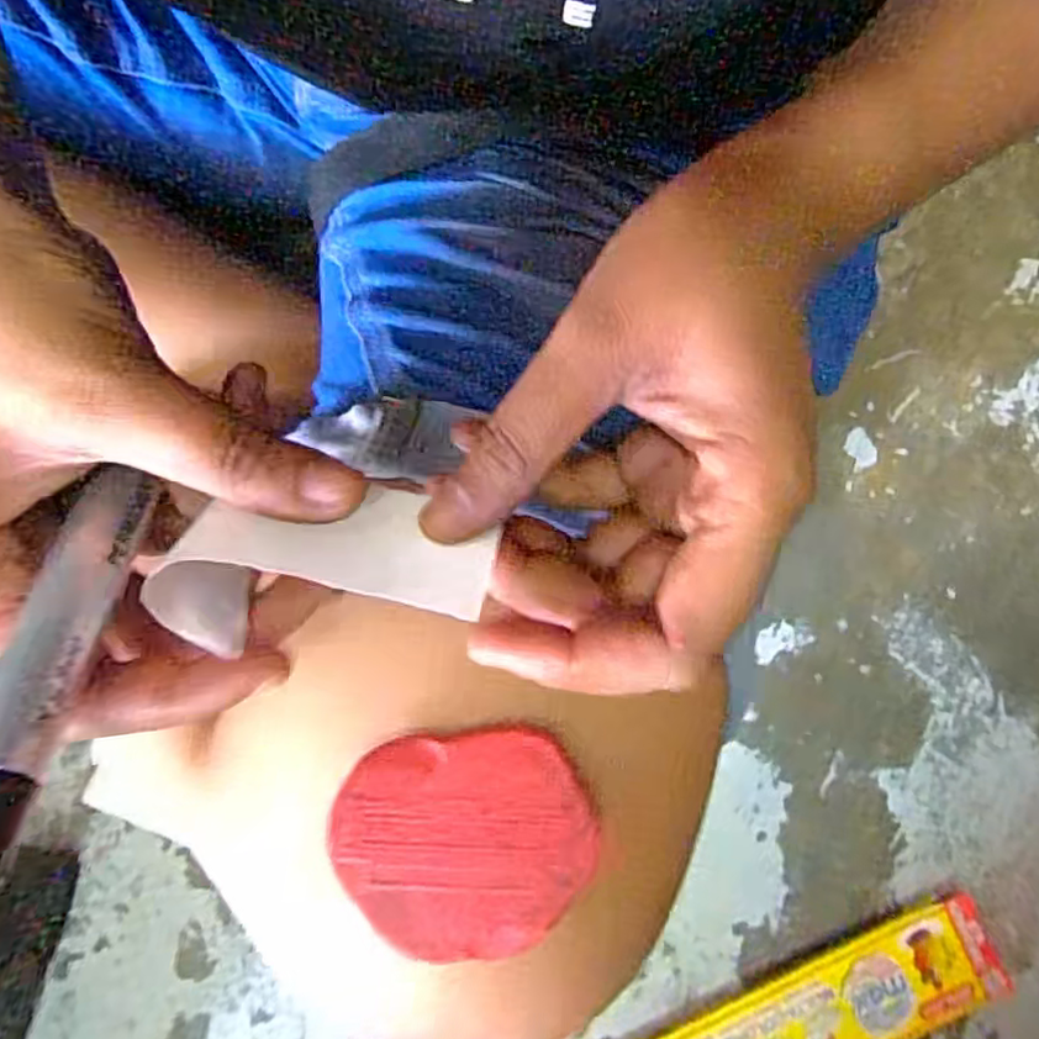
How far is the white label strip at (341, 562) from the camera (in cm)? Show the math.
Opposite edges: (142, 589), (498, 549)
Real size ≈ 8.0 cm
Size in pixels = √((498 - 142)² + (589 - 549)²) = 358 px
Focal length ≈ 780 px
Depth = focal length × real size / size in pixels = 780 × 8.0 / 358 = 17.4 cm
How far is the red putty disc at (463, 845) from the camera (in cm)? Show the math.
Opposite edges: (327, 845), (601, 845)
Real size ≈ 6.4 cm
Size in pixels = 601 - 327 = 274 px
Depth = focal length × real size / size in pixels = 780 × 6.4 / 274 = 18.2 cm
